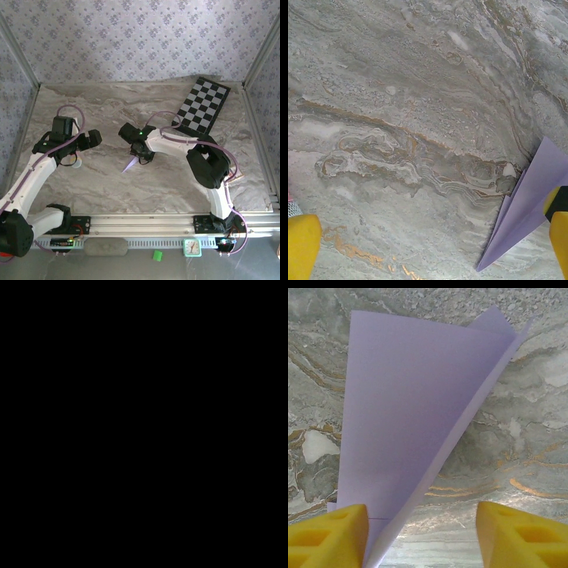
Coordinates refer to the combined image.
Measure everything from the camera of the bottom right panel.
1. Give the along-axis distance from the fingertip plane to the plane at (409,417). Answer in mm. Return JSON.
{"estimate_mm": 39}
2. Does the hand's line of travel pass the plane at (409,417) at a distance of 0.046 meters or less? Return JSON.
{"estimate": true}
